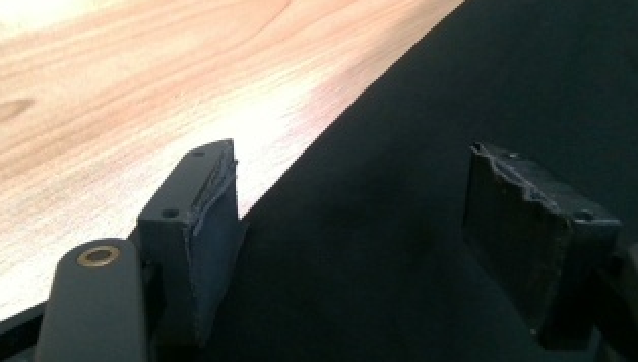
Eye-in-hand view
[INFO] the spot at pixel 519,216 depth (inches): 3.3
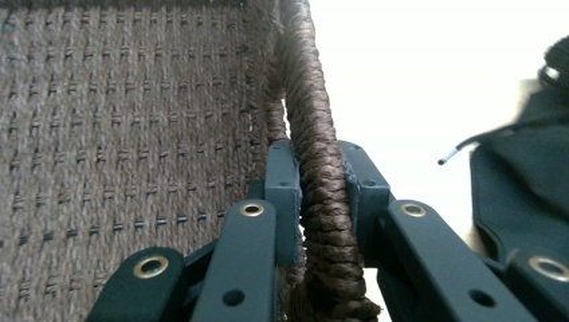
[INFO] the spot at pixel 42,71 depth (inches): 7.8
